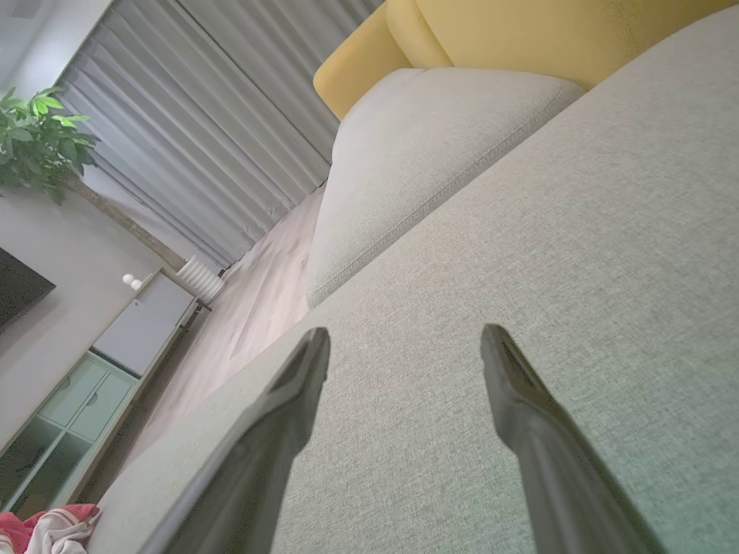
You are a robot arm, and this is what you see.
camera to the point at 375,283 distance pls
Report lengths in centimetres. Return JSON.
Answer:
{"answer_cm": 38.0}
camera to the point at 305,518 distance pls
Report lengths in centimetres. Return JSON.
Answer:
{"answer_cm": 21.5}
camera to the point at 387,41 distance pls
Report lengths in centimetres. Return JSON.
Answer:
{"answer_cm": 245.6}
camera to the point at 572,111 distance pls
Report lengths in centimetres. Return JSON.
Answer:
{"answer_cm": 37.0}
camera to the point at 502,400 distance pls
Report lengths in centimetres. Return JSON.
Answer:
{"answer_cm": 8.2}
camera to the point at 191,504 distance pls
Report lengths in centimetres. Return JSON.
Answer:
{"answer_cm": 6.0}
